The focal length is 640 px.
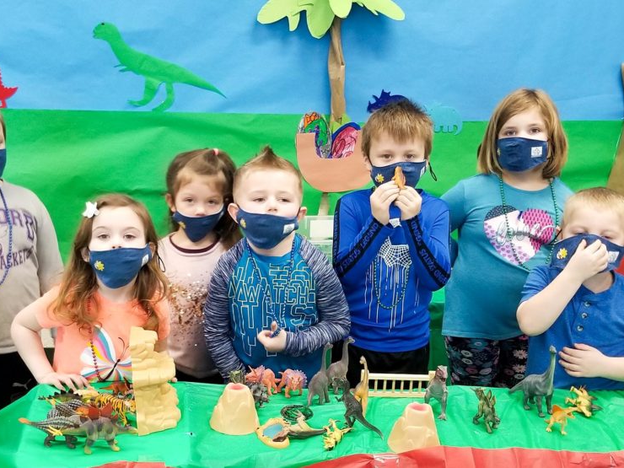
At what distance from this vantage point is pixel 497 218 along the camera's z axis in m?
2.48

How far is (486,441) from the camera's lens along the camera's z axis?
1.61 m

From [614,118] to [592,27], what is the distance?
1.69 feet

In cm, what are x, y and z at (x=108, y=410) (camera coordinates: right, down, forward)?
(-51, 44, 159)

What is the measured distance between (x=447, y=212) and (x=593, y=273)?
0.59 meters

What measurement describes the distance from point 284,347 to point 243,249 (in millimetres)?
365

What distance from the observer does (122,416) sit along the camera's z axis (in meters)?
1.66

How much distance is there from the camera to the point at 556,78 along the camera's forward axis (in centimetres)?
352

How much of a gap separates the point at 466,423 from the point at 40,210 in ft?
5.96

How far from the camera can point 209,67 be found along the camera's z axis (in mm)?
3399

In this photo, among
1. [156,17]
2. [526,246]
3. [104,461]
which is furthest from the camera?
[156,17]

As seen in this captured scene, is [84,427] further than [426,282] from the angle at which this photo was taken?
No

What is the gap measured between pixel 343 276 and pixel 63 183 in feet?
6.33

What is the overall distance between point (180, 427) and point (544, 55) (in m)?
2.85

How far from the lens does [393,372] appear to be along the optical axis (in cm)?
230

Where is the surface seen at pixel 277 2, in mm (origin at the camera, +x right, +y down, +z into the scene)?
(-178, -1201, 3305)

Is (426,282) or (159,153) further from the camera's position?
(159,153)

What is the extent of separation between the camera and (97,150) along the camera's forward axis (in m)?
3.42

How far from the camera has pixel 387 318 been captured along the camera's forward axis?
7.46 feet

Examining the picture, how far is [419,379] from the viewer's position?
1842 millimetres

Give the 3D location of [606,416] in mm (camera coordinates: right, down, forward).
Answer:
(812, 504, 1763)

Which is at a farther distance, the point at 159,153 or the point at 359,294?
the point at 159,153

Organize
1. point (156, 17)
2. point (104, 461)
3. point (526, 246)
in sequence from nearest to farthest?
point (104, 461)
point (526, 246)
point (156, 17)
